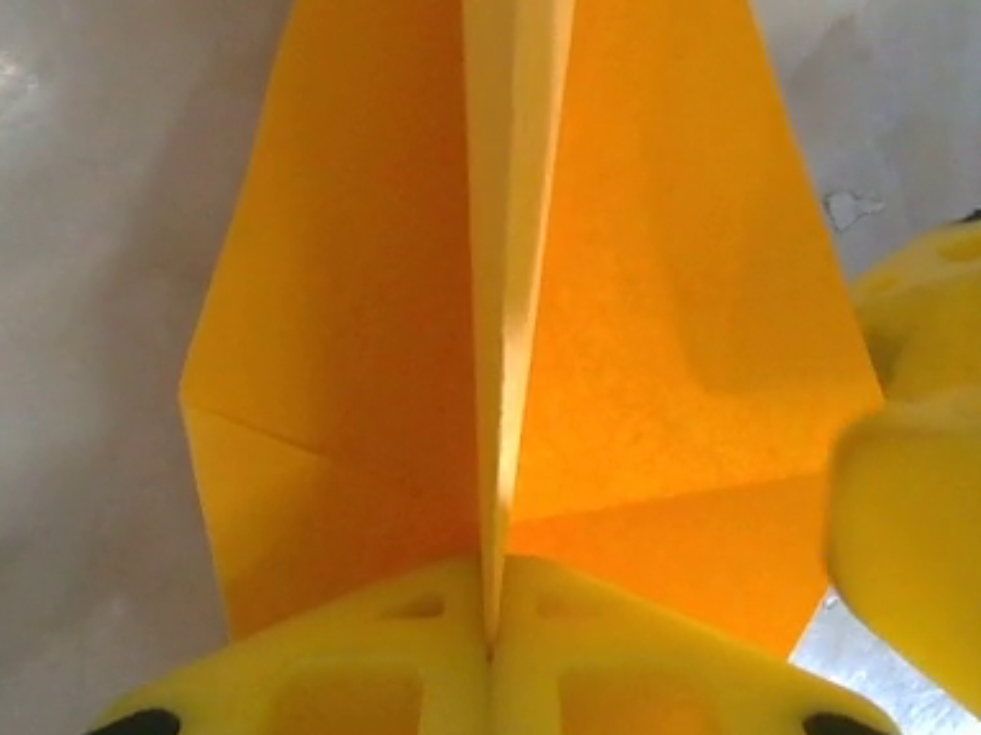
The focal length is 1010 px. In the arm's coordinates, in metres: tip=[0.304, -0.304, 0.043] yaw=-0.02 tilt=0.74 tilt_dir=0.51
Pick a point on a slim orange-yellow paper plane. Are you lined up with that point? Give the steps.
Slim orange-yellow paper plane: pixel (587, 326)
Spot straight below the gripper: (341, 517)
Gap right in the picture ≈ 0.010 m
Gap up in the picture ≈ 0.025 m
Picture right, in the arm's axes = (cos(yaw), sin(yaw)) = (cos(-0.02), sin(-0.02)) = (1.000, -0.020)
Picture up, in the arm's axes = (-sin(yaw), cos(yaw)) = (0.020, 1.000)
Move = gap right × picture right + gap up × picture up = 0.010 × (1.000, -0.020) + 0.025 × (0.020, 1.000) = (0.011, 0.025) m
New position = tip + move = (0.304, -0.304) + (0.011, 0.025) = (0.315, -0.279) m
Distance to move = √(0.011² + 0.025²) = 0.027 m
Lined up (within 0.02 m)? 0.027 ≥ 0.02, so no
